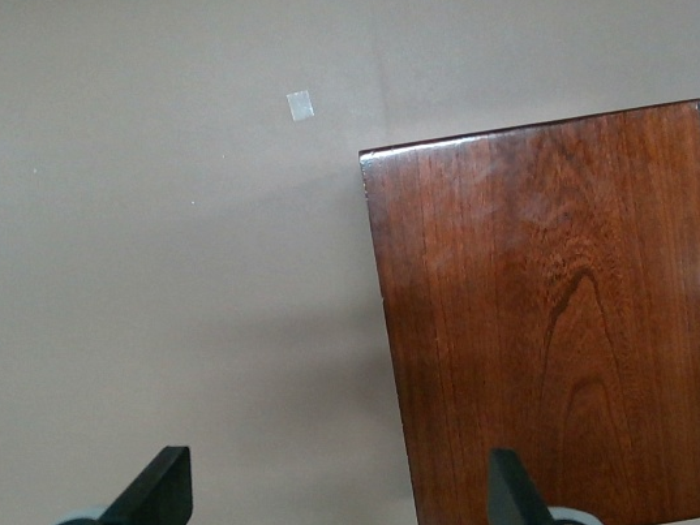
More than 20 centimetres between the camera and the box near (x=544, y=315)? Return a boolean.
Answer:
True
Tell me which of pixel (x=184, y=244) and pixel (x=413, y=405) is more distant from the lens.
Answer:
Pixel (x=184, y=244)
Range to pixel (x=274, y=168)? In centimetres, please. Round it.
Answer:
58 centimetres
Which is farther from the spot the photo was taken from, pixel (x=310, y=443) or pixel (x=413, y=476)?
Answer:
Pixel (x=310, y=443)
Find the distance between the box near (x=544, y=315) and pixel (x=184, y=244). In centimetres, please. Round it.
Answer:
41 centimetres
